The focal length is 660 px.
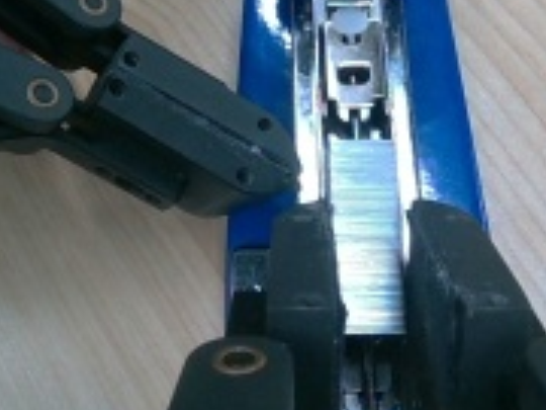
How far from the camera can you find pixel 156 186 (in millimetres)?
123

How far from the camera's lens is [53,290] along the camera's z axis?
15.5 centimetres

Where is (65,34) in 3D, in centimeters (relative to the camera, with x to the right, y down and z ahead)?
(-3.6, -3.0, 11.9)

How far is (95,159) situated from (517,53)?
0.353ft

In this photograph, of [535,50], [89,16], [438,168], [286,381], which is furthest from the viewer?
[535,50]

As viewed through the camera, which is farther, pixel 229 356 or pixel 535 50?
pixel 535 50

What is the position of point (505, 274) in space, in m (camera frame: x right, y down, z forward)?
(0.027, 0.008, 0.075)

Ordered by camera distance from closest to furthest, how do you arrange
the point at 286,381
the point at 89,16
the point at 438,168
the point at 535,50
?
the point at 286,381 → the point at 89,16 → the point at 438,168 → the point at 535,50

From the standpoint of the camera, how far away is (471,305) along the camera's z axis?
0.069m

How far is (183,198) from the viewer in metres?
0.130

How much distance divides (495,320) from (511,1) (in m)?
0.125

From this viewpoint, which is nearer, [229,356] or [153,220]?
[229,356]

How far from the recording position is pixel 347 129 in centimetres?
11.3

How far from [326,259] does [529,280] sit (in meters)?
0.083

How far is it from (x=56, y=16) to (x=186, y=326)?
70mm

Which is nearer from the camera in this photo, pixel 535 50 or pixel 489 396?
pixel 489 396

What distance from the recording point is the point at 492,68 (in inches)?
6.41

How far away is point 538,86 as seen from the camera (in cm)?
16.0

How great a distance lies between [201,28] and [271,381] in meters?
0.127

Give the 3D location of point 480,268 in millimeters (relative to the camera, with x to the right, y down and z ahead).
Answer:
(25, 8, 76)

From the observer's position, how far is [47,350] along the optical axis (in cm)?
15.0

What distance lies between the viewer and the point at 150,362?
147 millimetres
